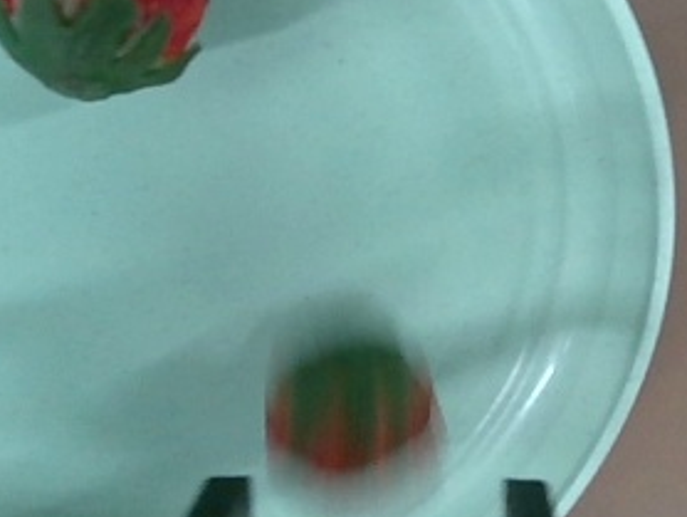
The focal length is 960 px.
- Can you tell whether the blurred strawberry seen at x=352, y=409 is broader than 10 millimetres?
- Yep
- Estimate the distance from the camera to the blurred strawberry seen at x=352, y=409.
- 183 millimetres
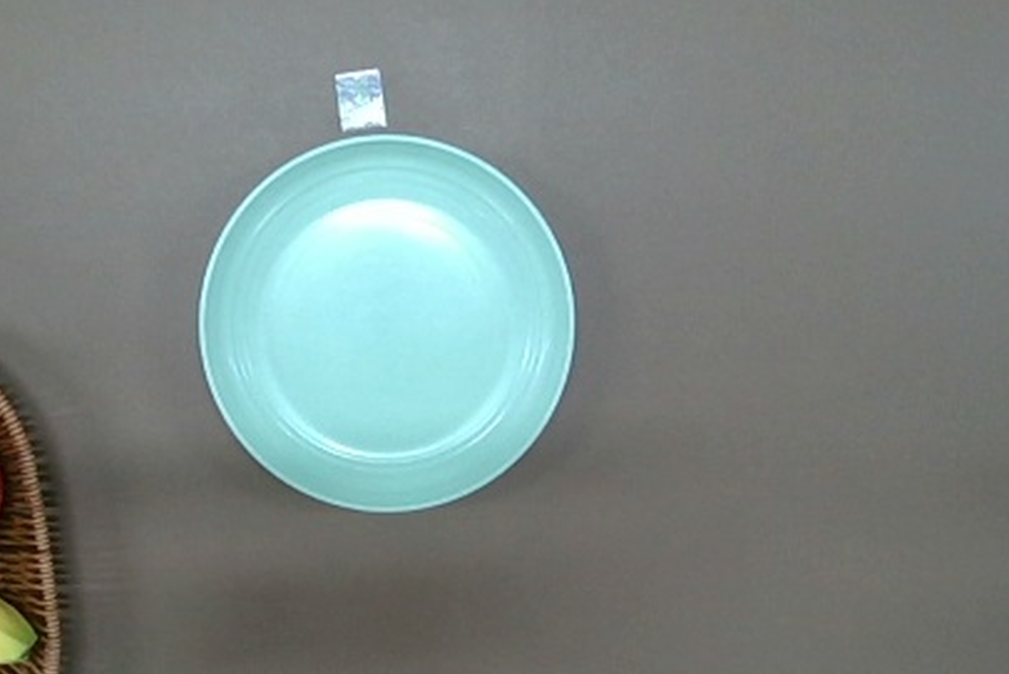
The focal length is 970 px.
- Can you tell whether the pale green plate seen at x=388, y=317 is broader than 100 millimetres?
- Yep
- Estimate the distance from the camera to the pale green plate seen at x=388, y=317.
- 526 millimetres
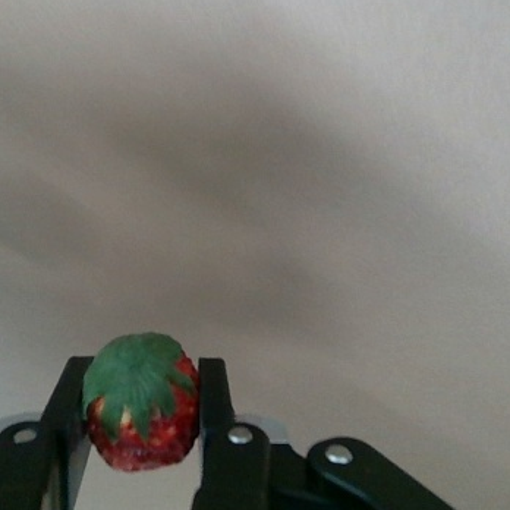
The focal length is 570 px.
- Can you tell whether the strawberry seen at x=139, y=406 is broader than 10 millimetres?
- Yep
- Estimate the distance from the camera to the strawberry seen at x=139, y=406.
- 128 millimetres
